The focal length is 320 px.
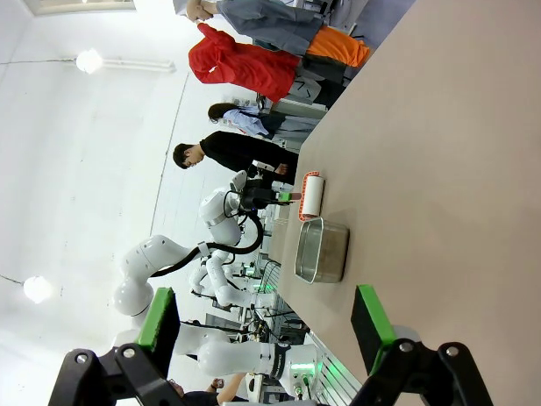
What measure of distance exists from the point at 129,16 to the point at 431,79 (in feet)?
13.746

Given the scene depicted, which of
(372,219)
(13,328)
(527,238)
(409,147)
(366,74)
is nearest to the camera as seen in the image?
(527,238)

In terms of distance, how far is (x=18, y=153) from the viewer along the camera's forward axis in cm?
356.4

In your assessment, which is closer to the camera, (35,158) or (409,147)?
(409,147)

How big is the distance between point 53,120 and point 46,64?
103.0 centimetres

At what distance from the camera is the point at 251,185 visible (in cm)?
96.5

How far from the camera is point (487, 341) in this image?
202 mm

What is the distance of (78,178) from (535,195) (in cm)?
483.6

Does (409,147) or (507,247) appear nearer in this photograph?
(507,247)

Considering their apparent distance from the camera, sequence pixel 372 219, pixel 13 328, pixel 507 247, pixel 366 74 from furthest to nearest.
pixel 13 328 → pixel 366 74 → pixel 372 219 → pixel 507 247

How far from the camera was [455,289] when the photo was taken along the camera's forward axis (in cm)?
26.4

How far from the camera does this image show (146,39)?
379.3 centimetres

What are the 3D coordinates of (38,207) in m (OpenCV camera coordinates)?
(-3.315, 0.047, 3.688)

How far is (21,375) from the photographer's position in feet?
10.368

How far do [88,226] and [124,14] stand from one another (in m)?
2.929

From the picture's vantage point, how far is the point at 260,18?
183.4 cm

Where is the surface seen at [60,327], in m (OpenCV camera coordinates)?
(-3.077, 1.807, 3.692)

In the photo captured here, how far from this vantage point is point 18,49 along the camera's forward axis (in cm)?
341.7

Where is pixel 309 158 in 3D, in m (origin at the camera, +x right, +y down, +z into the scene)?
(0.131, -0.149, 1.047)

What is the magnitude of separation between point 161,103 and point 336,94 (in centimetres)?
320.9

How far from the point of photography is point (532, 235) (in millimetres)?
182

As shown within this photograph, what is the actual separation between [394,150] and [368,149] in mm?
102
